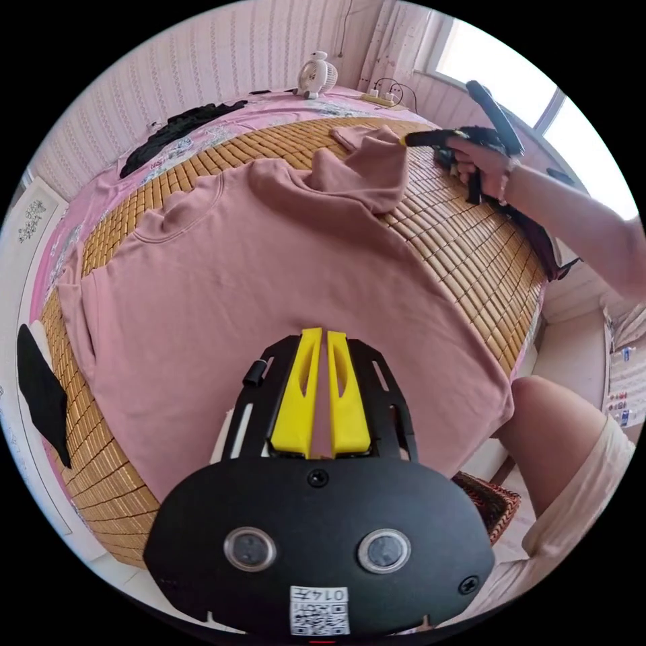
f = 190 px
**Question:** distance camera the bamboo mat at <471, 249>
**Answer:** 36.8 cm

**Question:** how much deeper in the frame is the spot at <412, 330> than the spot at <413, 476>
**Answer:** 24.2 cm

**Question:** Do you think the pink shirt at <270, 268> or the spot at <364, 450> is closer to the camera?
**Answer:** the spot at <364, 450>

**Question:** I'd like the distance from the camera to the spot at <426, 253>.
**Answer:** 34.5 cm

**Question:** I want to know how far the spot at <421, 243> is from the camera.
**Answer:** 34.9 cm

**Question:** Find the real distance, not the image one, between the pink shirt at <270, 268> and the spot at <300, 230>.
**Answer:** 9.6 cm

**Question:** From where this photo was taken, how far away is the spot at <300, 230>?
**Answer:** 31.7 cm

